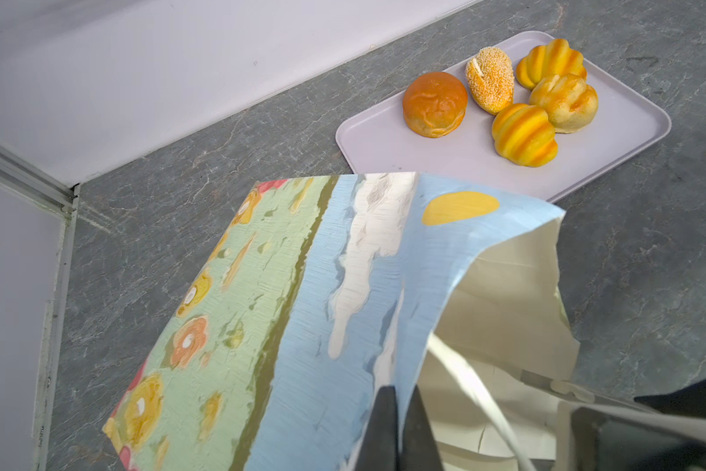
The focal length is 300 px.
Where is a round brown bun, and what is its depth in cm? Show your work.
Position in the image: (435, 100)
Edges: (404, 95), (464, 112)
Span in pixels = sqrt((464 - 404)**2 + (112 - 95)**2) = 62 px
Real span ~ 8.7 cm
Depth = focal length * real span / span in pixels = 300 * 8.7 / 62 = 42.1 cm
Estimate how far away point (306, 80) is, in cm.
54.5
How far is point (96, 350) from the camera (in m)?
0.358
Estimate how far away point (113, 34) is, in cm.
41.7
